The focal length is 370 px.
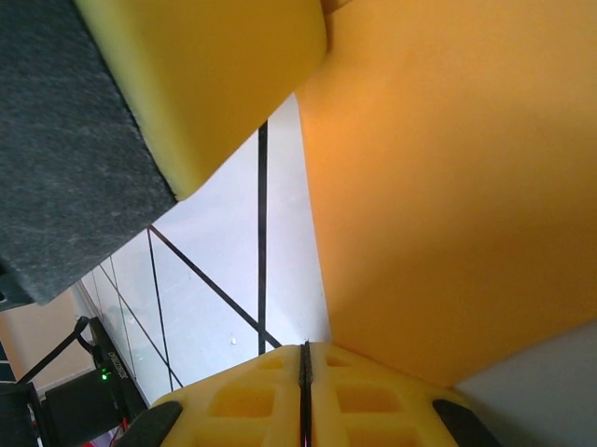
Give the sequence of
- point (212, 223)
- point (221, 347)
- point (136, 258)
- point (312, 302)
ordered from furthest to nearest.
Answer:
point (136, 258), point (221, 347), point (212, 223), point (312, 302)

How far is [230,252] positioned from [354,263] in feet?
0.184

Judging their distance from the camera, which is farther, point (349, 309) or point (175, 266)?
point (175, 266)

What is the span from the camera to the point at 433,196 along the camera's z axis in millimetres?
61

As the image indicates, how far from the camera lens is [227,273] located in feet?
0.425

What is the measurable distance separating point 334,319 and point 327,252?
1.7cm

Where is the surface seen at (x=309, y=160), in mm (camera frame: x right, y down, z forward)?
(2, -15, 82)

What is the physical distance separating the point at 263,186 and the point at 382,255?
40mm

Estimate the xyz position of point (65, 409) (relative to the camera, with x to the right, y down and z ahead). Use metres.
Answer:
(-0.219, 0.171, 0.343)

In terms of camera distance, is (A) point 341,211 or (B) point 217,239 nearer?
(A) point 341,211

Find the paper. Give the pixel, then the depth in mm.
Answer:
[448,186], 59 mm

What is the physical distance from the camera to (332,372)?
0.073 m

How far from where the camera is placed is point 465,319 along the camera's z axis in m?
0.063

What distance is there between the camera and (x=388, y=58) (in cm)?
6.0

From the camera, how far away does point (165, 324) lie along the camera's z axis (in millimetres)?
211

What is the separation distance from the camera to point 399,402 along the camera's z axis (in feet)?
0.209

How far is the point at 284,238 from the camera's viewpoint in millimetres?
97

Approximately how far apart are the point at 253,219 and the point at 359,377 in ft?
0.176
